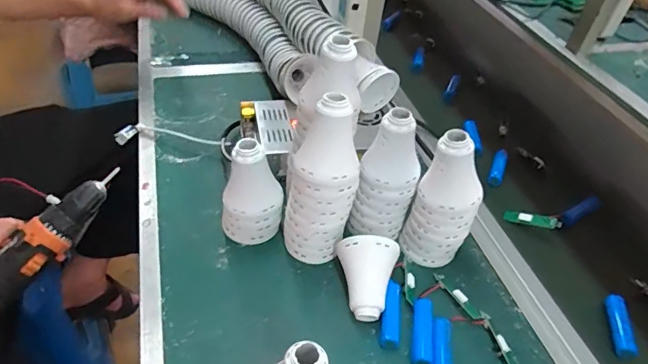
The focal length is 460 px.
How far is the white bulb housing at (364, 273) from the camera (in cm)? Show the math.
Edge pixels: (368, 234), (368, 322)
True size ≈ 8.8 cm
Size in pixels = 322 - 234 = 88 px
Distance = focal length · true size / size in pixels = 460 · 8.8 / 88 = 46.0 cm
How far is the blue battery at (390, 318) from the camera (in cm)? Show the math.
Edge pixels: (396, 282), (388, 349)
True size ≈ 6.7 cm
Size in pixels = √((396 - 388)² + (349 - 282)²) = 67 px
Distance = focal length · true size / size in pixels = 460 · 6.7 / 67 = 46.0 cm
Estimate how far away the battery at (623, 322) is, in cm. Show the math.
Edge pixels: (612, 293), (628, 359)
True size ≈ 7.1 cm
Size in pixels = √((628 - 612)² + (359 - 293)²) = 68 px
Distance = focal length · true size / size in pixels = 460 · 7.1 / 68 = 48.0 cm
